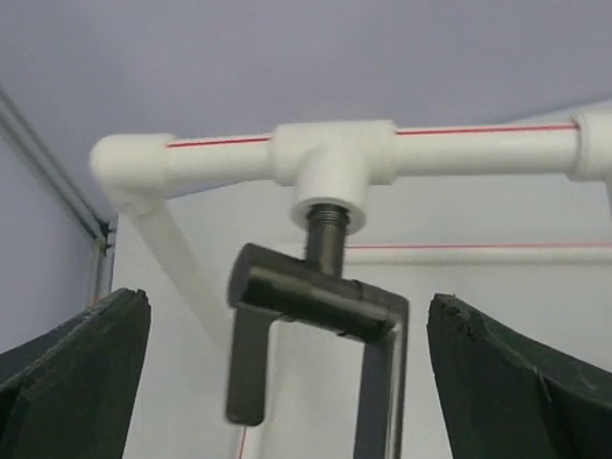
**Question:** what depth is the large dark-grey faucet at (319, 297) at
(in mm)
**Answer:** It's roughly 230 millimeters from the lens.

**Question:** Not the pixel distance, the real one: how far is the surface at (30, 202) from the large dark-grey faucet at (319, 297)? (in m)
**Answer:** Roughly 0.590 meters in a straight line.

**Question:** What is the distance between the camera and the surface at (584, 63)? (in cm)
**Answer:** Its depth is about 74.5 centimeters.

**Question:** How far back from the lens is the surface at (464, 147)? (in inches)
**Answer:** The depth is 10.2 inches.

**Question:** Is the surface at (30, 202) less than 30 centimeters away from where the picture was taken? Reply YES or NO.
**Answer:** NO.

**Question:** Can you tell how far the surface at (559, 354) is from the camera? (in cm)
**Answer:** 9.6 centimeters.

